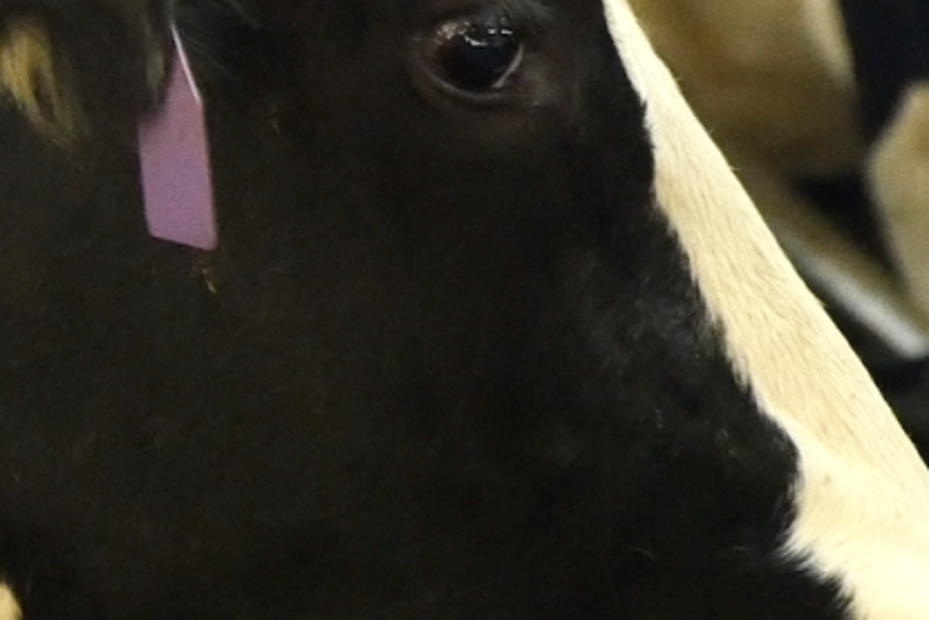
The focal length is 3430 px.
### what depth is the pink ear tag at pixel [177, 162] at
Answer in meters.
Looks like 1.130 meters.

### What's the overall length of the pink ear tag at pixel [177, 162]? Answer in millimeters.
Somewhere around 70 millimeters.

